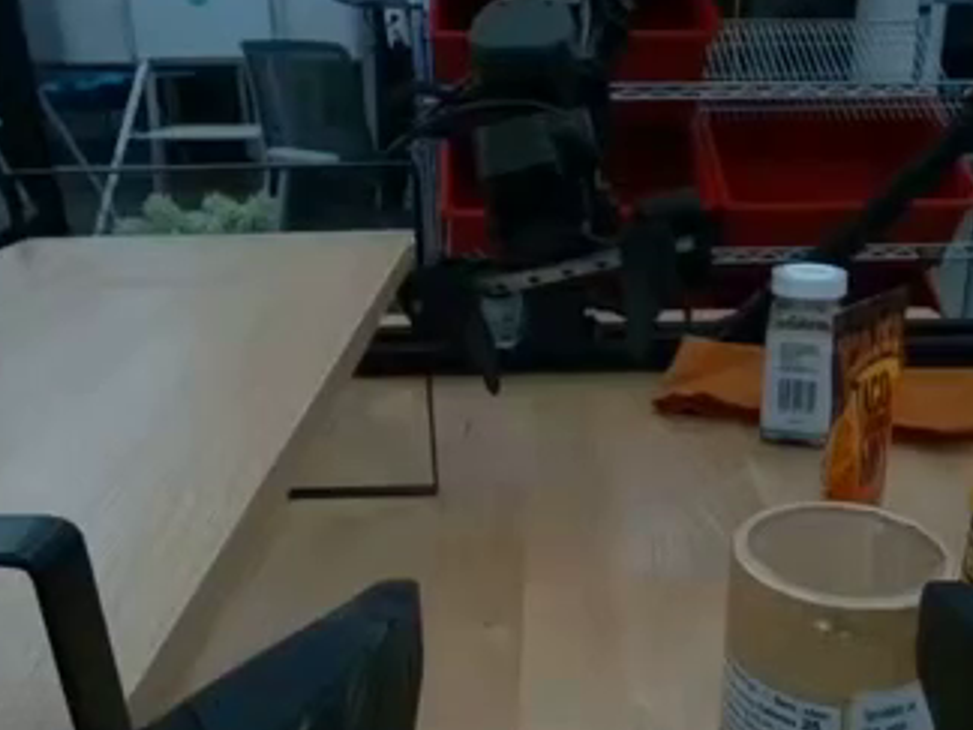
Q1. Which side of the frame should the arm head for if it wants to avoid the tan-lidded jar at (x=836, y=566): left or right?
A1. Left

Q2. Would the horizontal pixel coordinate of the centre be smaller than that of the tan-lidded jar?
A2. Yes

